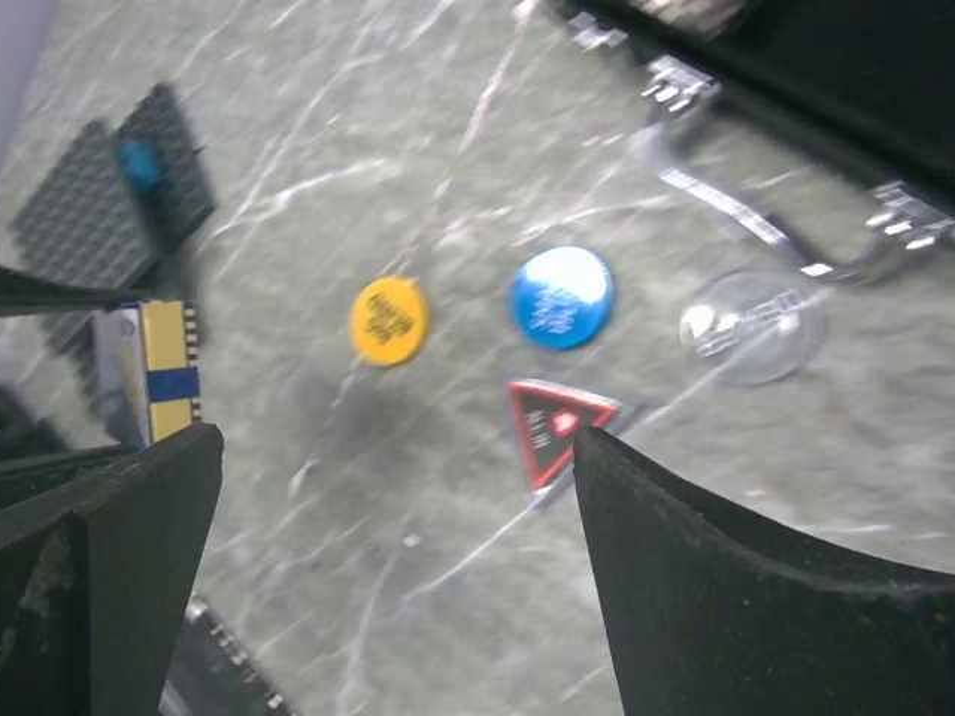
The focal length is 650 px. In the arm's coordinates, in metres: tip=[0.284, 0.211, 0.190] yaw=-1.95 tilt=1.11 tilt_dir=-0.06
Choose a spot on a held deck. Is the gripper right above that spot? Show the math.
Held deck: at (160, 373)
Spot straight below the gripper: (620, 444)
Offset right in the picture ≈ -0.138 m
Offset up in the picture ≈ 0.027 m
Picture right, in the arm's axes = (cos(yaw), sin(yaw)) = (cos(-1.95), sin(-1.95)) = (-0.370, -0.929)
Picture up, in the arm's axes = (-sin(yaw), cos(yaw)) = (0.929, -0.370)
Move = offset right · picture right + offset up · picture up = -0.138 · (-0.370, -0.929) + 0.027 · (0.929, -0.370) = (0.076, 0.118) m
Goal = tip + move = (0.284, 0.211) + (0.076, 0.118) = (0.360, 0.329) m
Length of the move = √(0.076² + 0.118²) = 0.140 m
Lined up (within 0.02 m)? 0.140 ≥ 0.02, so no
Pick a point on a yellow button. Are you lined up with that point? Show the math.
Yellow button: at (390, 319)
Spot straight below the gripper: (620, 444)
Offset right in the picture ≈ -0.125 m
Offset up in the picture ≈ 0.071 m
Picture right, in the arm's axes = (cos(yaw), sin(yaw)) = (cos(-1.95), sin(-1.95)) = (-0.370, -0.929)
Picture up, in the arm's axes = (-sin(yaw), cos(yaw)) = (0.929, -0.370)
Move = offset right · picture right + offset up · picture up = -0.125 · (-0.370, -0.929) + 0.071 · (0.929, -0.370) = (0.112, 0.090) m
Goal = tip + move = (0.284, 0.211) + (0.112, 0.090) = (0.396, 0.301) m
Length of the move = √(0.112² + 0.090²) = 0.144 m
Lined up (within 0.02 m)? 0.144 ≥ 0.02, so no
